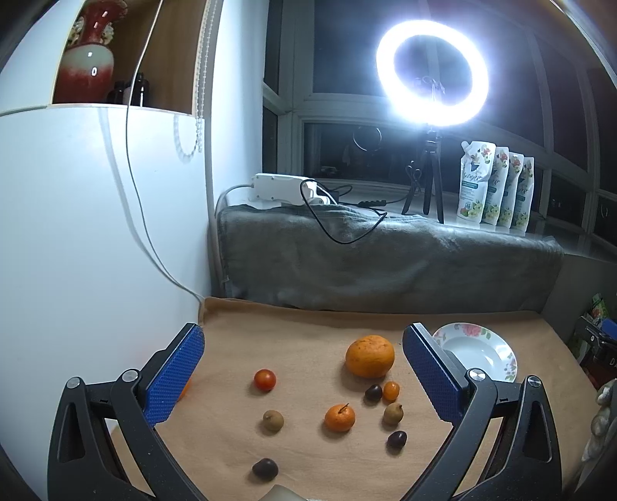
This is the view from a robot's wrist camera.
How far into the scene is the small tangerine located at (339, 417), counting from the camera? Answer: approximately 23.1 centimetres
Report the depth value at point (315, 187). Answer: approximately 42.7 centimetres
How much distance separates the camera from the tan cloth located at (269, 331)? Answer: approximately 41.2 centimetres
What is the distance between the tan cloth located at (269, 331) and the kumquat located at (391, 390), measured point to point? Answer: approximately 23.4 centimetres
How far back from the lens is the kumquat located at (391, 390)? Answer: approximately 27.3 centimetres
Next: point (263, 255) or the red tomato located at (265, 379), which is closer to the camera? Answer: the red tomato located at (265, 379)
